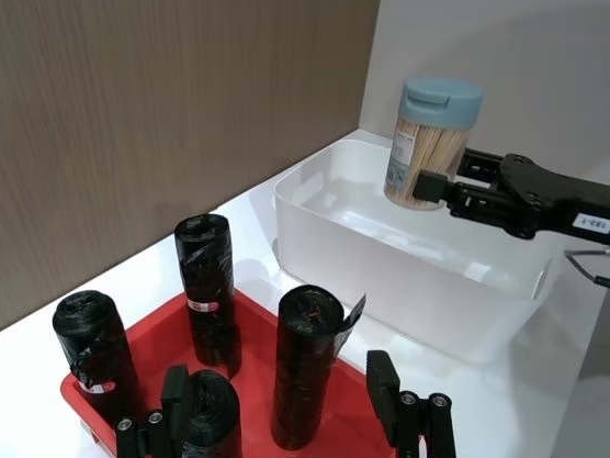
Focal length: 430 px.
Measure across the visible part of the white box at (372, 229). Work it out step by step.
True span ≈ 28.7 cm
Edge pixels: (277, 182), (535, 310)
Span in the image = √((535 − 277)² + (310 − 182)²) = 288 px
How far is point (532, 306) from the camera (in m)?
0.368
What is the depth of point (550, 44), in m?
0.634
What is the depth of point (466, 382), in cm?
43.2
